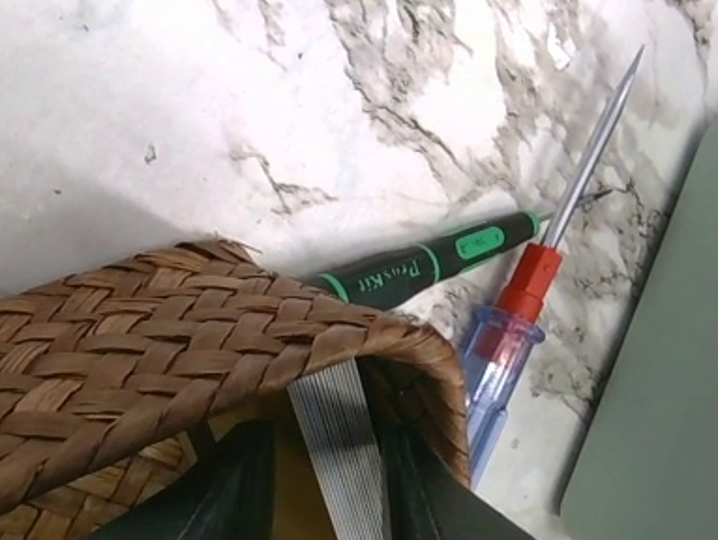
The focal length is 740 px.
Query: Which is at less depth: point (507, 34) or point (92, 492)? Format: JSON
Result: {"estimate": "point (92, 492)"}
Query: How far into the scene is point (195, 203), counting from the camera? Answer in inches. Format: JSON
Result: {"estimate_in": 7.1}
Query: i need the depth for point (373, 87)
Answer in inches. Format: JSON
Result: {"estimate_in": 8.2}
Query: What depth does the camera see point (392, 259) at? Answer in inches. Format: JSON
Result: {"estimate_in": 8.2}
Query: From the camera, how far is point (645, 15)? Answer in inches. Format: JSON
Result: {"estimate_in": 10.8}
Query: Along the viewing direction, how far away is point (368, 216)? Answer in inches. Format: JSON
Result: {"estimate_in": 8.4}
